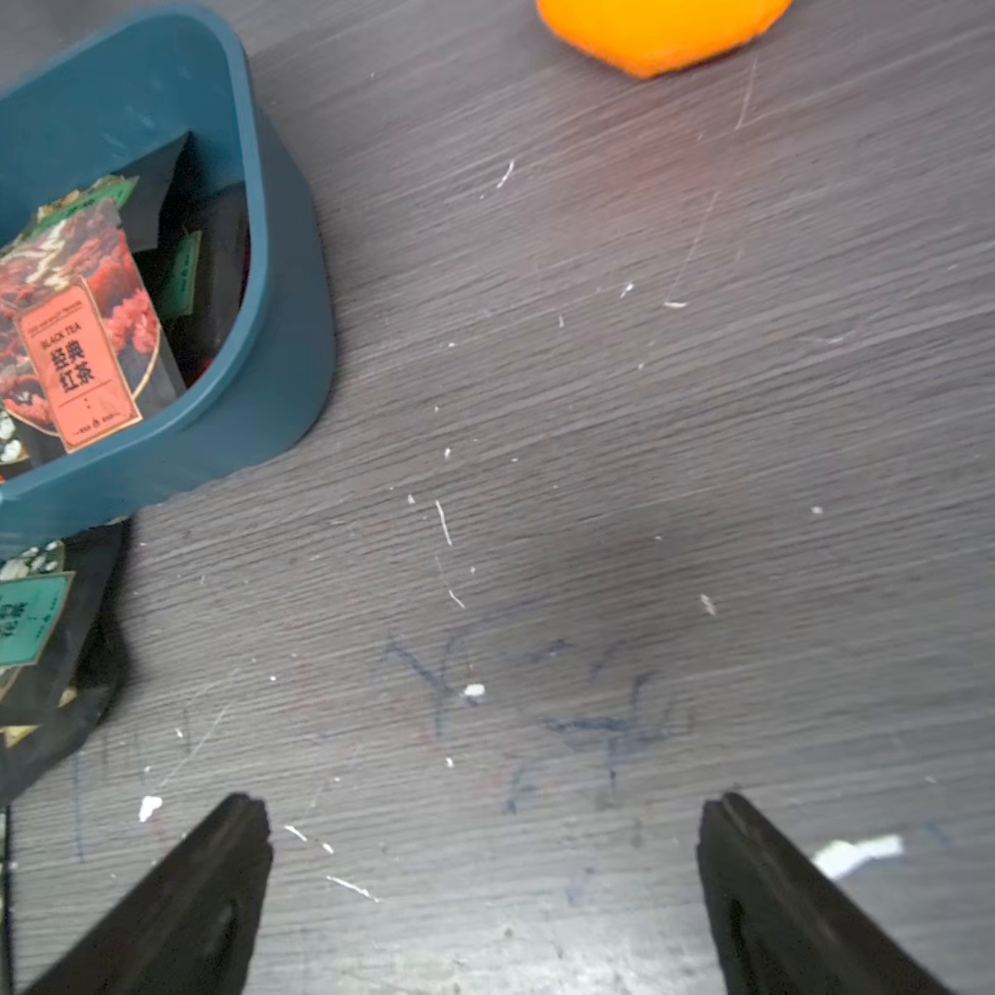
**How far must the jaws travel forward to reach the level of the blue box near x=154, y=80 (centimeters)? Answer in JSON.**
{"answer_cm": 20.1}

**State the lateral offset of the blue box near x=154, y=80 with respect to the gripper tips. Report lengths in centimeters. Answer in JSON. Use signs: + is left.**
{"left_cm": 13.8}

